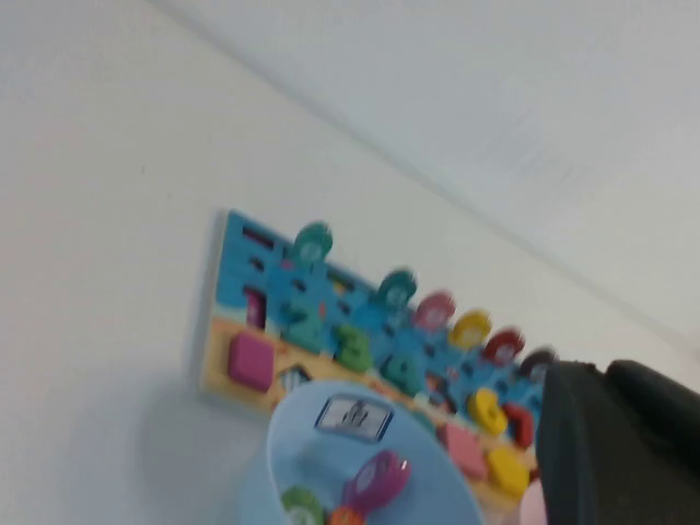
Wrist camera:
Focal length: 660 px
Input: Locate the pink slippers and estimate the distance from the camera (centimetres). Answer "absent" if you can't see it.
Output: absent
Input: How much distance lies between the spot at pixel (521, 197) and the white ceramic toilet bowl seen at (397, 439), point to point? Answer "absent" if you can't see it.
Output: absent
Input: Give the pixel coordinates of a light-blue bowl. Answer "absent" if you can't see it.
Output: (329, 461)
Input: What's the range from the camera to the spot at pixel (440, 424)?
Output: Approximately 43 cm
Input: depth of the spot at pixel (120, 501)
Output: Approximately 28 cm
